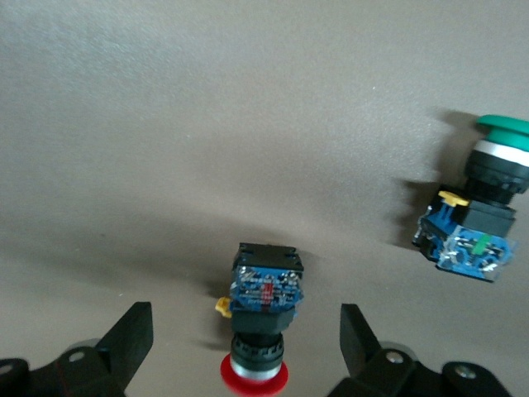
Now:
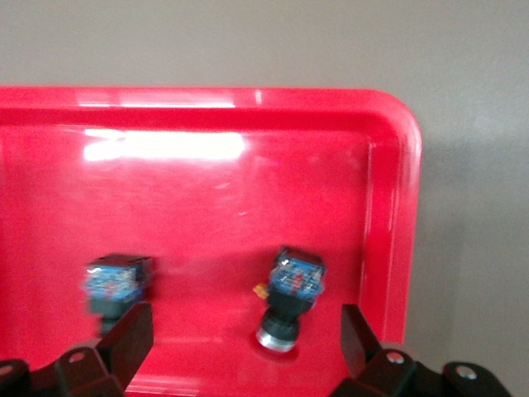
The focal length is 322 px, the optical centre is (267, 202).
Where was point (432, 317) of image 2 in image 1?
out of view
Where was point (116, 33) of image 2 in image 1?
out of view
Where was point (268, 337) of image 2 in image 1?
moved
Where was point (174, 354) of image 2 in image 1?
out of view
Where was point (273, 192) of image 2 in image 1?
out of view
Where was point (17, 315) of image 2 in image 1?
out of view
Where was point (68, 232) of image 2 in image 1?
out of view
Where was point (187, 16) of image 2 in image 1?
out of view
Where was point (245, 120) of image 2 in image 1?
out of view
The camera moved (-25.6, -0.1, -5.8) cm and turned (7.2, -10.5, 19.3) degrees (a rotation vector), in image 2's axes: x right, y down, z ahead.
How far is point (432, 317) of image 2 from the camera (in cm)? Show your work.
Match in image 1: out of view, so can't triangulate
Estimated depth: about 24.7 cm
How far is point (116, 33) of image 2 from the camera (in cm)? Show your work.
Match in image 1: out of view, so can't triangulate
Estimated depth: about 22.6 cm
